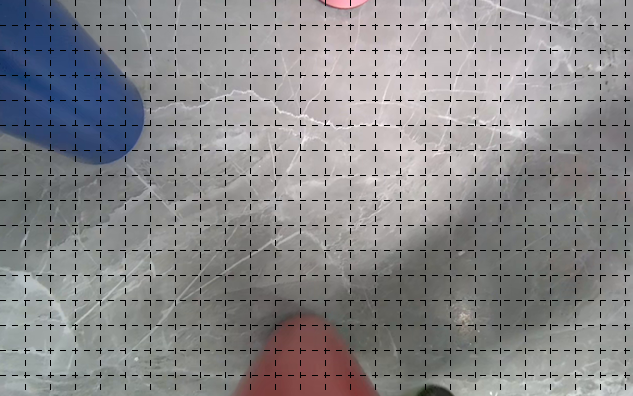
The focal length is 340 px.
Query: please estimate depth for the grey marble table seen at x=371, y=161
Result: Roughly 27 cm.
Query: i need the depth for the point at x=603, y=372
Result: Roughly 28 cm.
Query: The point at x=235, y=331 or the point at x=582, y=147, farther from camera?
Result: The point at x=582, y=147.
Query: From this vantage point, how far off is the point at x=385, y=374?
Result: Roughly 25 cm.
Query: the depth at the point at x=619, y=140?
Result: Roughly 30 cm.
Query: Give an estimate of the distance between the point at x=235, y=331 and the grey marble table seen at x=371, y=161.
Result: Roughly 16 cm.
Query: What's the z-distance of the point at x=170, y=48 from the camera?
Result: Roughly 26 cm.
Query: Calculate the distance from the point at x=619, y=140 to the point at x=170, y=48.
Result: Roughly 37 cm.
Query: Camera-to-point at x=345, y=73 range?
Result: Roughly 27 cm.
